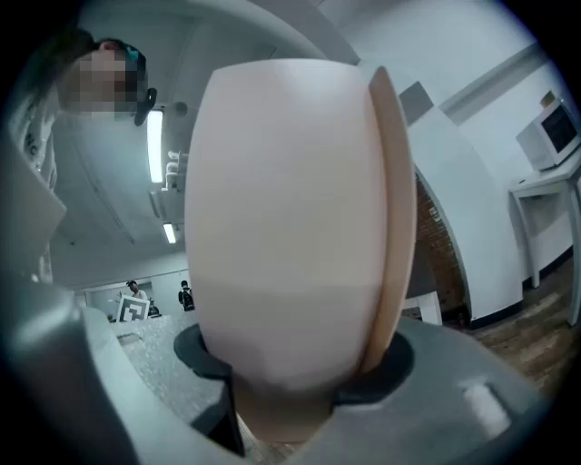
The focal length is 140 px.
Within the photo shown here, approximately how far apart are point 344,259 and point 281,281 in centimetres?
3.1

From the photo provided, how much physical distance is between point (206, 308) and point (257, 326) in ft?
0.098

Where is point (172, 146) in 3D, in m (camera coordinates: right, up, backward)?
(-1.816, 1.329, -1.524)

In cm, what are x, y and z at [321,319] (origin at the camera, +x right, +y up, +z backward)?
(1.6, -4.5, -6.4)

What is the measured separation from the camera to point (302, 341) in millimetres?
65

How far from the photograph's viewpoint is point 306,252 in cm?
6.0

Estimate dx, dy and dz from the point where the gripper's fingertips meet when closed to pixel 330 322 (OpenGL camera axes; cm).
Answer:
(2.8, 0.5, 4.3)

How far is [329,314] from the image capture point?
63 mm

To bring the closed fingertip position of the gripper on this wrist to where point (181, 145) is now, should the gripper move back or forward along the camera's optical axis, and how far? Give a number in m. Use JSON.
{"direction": "forward", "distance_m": 1.470}

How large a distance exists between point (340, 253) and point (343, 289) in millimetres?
18

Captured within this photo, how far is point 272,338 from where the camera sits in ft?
0.211

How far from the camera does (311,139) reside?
0.182 feet

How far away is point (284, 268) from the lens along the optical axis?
0.061 m

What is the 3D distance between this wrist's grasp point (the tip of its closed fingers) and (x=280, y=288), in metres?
0.052

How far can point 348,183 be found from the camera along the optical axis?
5.8cm

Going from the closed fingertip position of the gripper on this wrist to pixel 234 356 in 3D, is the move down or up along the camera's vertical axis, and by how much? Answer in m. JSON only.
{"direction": "down", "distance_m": 0.025}

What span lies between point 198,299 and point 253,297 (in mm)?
33

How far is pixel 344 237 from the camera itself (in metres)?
0.060

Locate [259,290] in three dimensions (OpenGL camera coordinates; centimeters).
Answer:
(-1.5, -2.7, -6.2)

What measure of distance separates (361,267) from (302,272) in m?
0.029

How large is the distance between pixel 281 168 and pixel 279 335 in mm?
84

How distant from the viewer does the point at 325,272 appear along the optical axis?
0.061 meters
